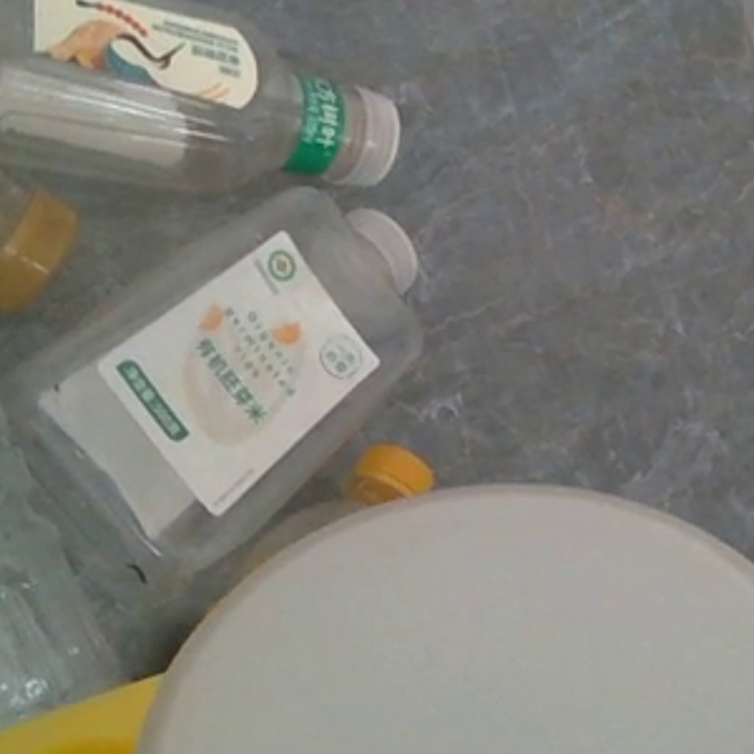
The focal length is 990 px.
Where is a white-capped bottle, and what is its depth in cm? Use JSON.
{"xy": [84, 74], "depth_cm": 31.2}
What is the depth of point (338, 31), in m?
0.466
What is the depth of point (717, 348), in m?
0.596
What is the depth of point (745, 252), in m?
0.648
